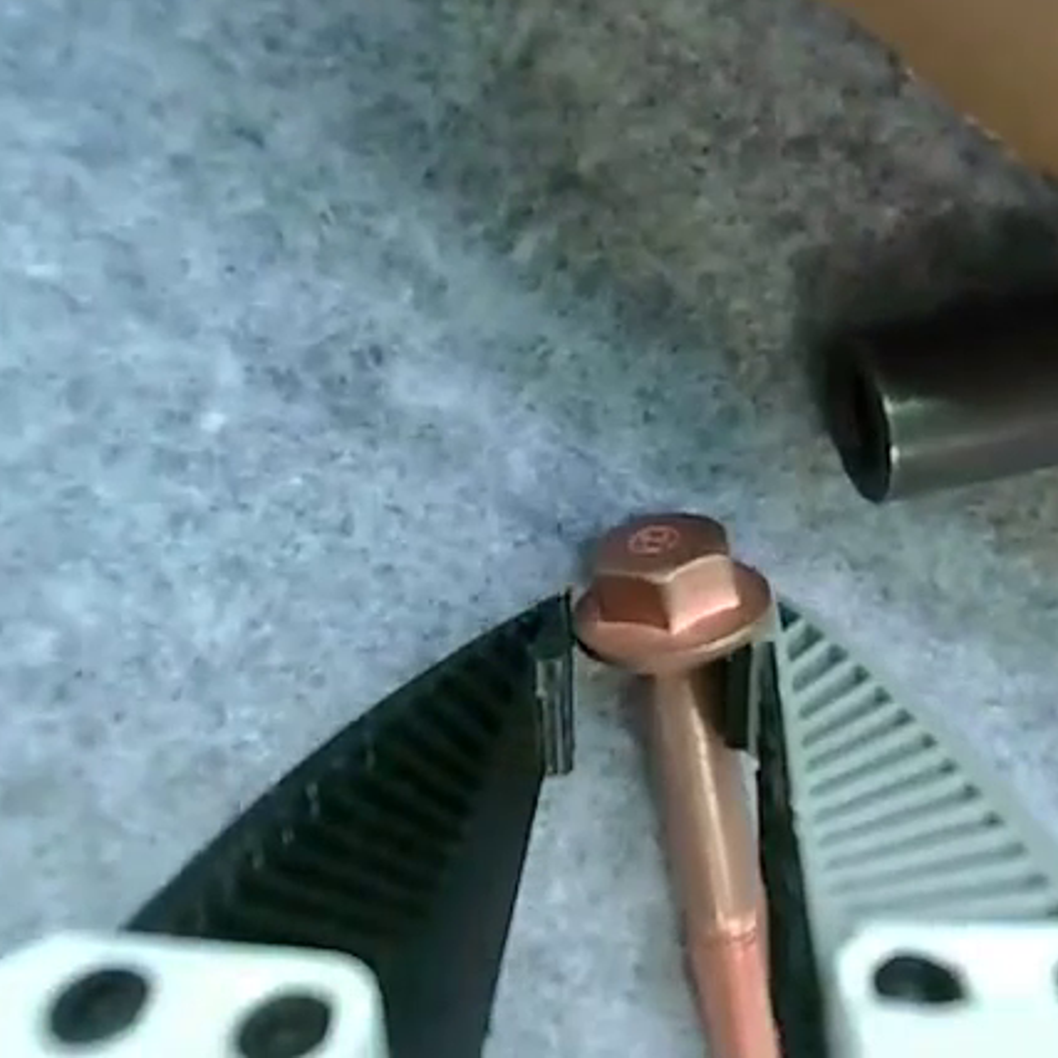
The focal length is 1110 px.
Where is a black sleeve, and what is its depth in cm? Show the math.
Location: (1017, 385)
Endpoints: (996, 290), (1033, 470)
Apparent size = √((1033 - 996)² + (470 - 290)²) = 184 px
Physical size ≈ 1.8 cm
Distance from the camera = focal length × physical size / apparent size = 1110 × 1.8 / 184 = 10.9 cm
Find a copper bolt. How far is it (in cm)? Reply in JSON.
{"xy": [677, 603], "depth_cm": 10.7}
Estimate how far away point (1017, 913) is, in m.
0.08
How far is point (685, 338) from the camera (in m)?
0.12
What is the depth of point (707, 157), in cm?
11.0
